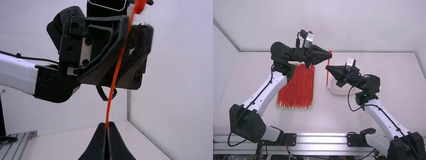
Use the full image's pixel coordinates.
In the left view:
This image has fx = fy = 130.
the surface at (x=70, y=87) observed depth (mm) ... 213
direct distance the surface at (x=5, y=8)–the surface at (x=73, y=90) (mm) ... 737
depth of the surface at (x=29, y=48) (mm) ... 709
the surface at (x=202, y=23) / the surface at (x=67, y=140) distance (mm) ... 846
